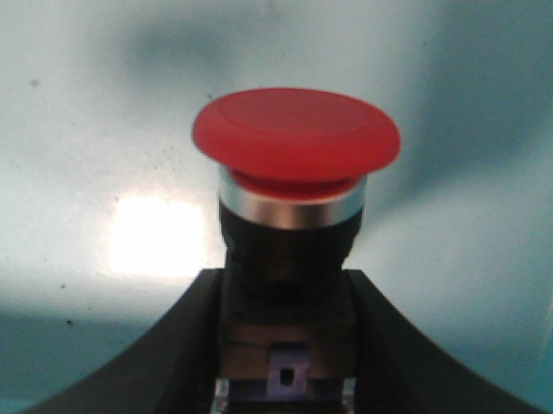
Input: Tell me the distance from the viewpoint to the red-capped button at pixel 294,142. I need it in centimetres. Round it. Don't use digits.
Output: eight centimetres
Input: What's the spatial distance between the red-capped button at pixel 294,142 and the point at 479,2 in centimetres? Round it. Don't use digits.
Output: nine centimetres
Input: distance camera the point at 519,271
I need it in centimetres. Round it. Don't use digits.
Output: sixteen centimetres
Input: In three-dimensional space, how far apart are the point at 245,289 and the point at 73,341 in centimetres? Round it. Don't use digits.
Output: eleven centimetres
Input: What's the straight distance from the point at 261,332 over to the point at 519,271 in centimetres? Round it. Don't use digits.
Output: eleven centimetres
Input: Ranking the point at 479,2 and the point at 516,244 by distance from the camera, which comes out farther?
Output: the point at 516,244
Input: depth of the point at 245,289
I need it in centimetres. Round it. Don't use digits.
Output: ten centimetres
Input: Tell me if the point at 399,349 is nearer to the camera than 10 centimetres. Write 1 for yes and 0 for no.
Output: 1
